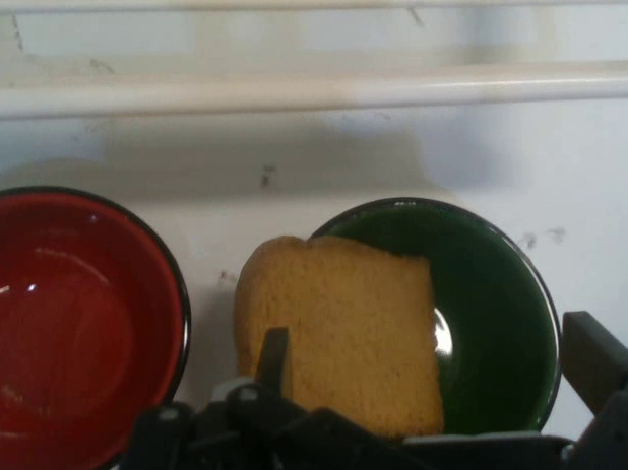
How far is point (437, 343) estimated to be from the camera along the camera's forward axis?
1.252ft

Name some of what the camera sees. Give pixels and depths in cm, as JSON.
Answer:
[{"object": "bread", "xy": [350, 326], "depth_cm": 31.7}, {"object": "green plate", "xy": [497, 295], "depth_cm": 36.0}, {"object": "red bowl", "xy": [66, 326], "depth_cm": 36.2}]

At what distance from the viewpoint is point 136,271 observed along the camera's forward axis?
34.7 centimetres

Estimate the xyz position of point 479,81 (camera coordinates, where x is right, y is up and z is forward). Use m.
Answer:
(0.080, 0.075, 0.302)

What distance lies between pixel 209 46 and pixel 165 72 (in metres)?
0.04

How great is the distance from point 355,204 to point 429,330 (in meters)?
0.10

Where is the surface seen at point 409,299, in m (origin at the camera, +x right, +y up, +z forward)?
(0.054, -0.037, 0.350)

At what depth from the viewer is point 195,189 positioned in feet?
1.30

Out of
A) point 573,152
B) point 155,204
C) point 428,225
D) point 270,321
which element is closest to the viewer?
point 270,321

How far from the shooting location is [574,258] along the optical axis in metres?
0.41

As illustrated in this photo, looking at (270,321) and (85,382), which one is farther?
(85,382)

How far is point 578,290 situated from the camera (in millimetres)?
408

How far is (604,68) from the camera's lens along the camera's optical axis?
29.5 centimetres

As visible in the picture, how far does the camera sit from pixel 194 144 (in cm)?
40.6

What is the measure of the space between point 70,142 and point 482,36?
299 mm

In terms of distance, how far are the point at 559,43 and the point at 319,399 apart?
330 millimetres

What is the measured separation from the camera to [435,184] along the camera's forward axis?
16.45 inches

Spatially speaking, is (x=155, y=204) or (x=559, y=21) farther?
(x=559, y=21)
